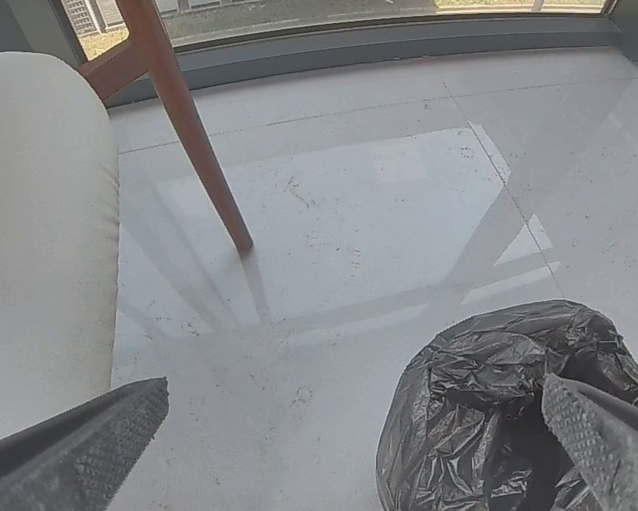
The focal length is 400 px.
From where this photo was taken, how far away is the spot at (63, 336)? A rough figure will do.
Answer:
That's 14 cm.
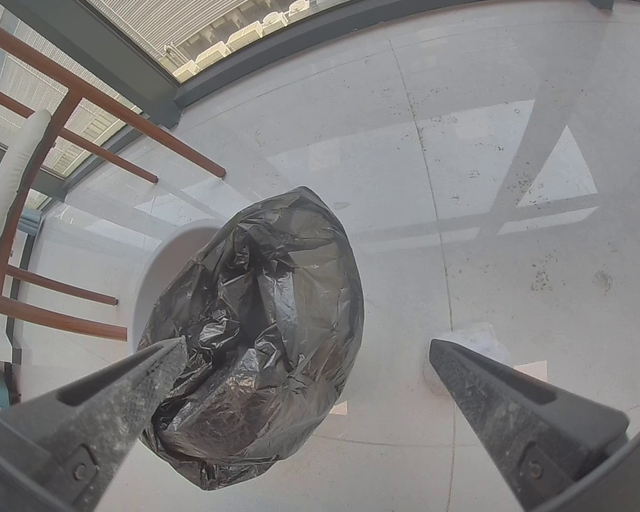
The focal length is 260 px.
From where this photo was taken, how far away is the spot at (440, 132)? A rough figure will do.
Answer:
That's 40 cm.
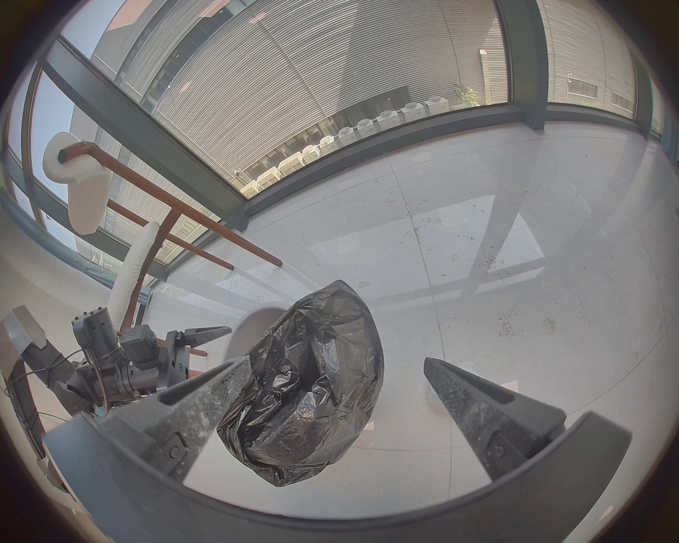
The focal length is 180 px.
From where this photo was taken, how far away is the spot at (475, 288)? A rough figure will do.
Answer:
That's 34 cm.
